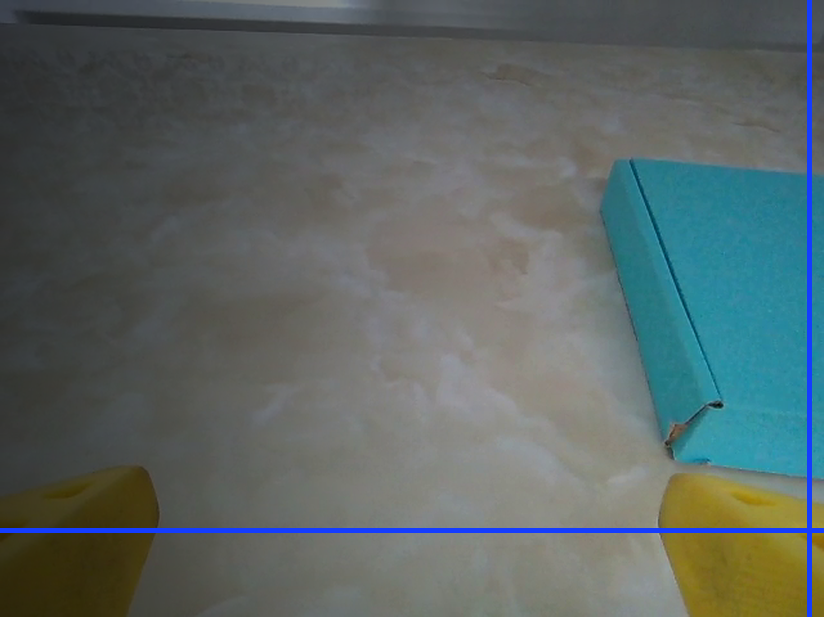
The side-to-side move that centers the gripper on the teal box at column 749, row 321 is 113 millimeters right.
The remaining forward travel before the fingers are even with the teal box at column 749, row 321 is 79 millimeters.
